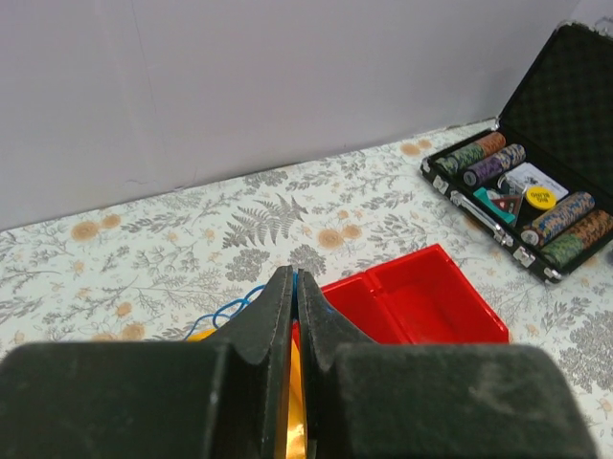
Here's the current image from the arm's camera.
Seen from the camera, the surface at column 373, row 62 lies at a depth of 61.0 cm.
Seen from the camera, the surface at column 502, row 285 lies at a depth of 57.7 cm.
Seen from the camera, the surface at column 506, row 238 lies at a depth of 59.4 cm.
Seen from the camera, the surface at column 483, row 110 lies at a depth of 82.5 cm.
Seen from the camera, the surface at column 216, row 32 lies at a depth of 48.0 cm.
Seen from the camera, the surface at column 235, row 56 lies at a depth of 51.2 cm.
